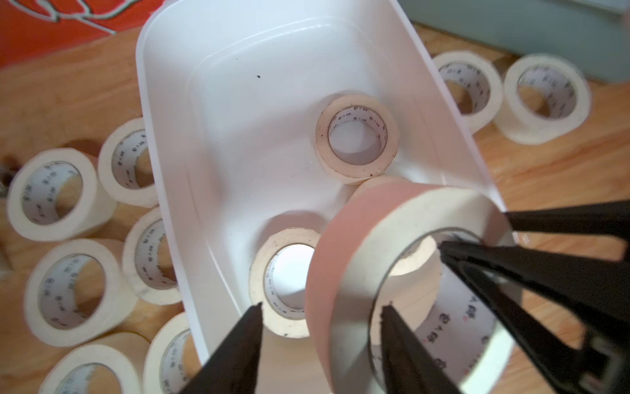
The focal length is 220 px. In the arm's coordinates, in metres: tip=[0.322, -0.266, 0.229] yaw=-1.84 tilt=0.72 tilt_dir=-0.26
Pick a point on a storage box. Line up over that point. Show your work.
Storage box: pixel (238, 103)
Where the gripper would land: (319, 271)
Error right in the picture ≈ -0.125 m
Error up in the picture ≈ 0.236 m
Picture right, in the arm's axes = (cos(yaw), sin(yaw)) = (cos(-1.84), sin(-1.84)) = (-0.266, -0.964)
Picture up, in the arm's axes = (-sin(yaw), cos(yaw)) = (0.964, -0.266)
Move = error right · picture right + error up · picture up = -0.125 · (-0.266, -0.964) + 0.236 · (0.964, -0.266) = (0.261, 0.058) m
Target = tip + move = (0.322, -0.266) + (0.261, 0.058) = (0.583, -0.208) m
Distance to move = √(0.261² + 0.058²) = 0.267 m
Lined up already (within 0.02 m)? 0.267 ≥ 0.02, so no
